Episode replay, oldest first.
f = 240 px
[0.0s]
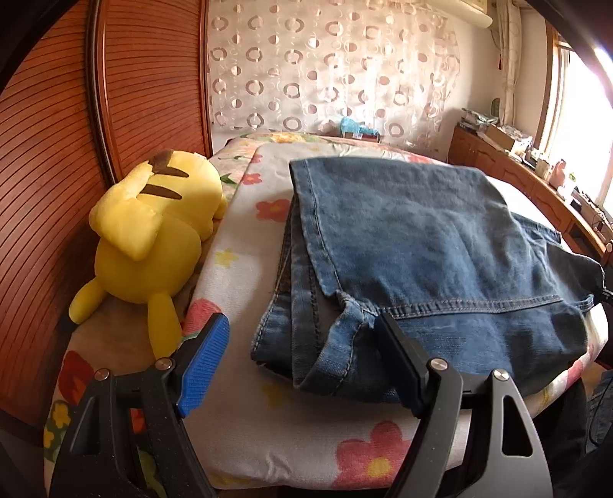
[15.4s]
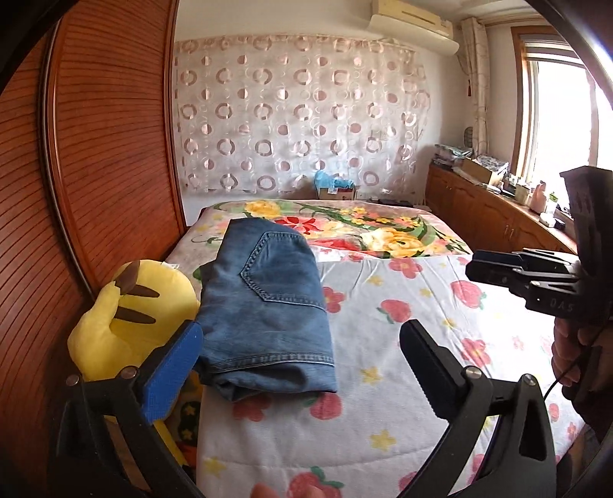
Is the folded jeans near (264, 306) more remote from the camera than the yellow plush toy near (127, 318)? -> Nope.
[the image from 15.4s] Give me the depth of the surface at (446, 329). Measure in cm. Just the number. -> 27.2
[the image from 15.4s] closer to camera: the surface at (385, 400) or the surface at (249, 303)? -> surface at (385, 400)
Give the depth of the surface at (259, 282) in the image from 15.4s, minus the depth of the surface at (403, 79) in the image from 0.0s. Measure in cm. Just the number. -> -114.5
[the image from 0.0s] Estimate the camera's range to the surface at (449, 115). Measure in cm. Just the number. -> 157.8
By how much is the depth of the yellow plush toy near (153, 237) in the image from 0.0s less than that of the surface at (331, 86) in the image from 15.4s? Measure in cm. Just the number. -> 119.6
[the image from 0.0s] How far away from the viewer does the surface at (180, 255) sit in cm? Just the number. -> 39.5
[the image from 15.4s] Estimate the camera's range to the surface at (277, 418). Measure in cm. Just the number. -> 18.6
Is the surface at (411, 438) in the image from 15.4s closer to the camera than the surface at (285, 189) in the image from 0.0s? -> Yep.
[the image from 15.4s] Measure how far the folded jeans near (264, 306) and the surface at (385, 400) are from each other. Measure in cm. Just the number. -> 16.4
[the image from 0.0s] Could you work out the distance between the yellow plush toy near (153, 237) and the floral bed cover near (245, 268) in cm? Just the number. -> 25.4
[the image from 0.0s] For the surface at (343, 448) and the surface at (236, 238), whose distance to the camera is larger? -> surface at (236, 238)
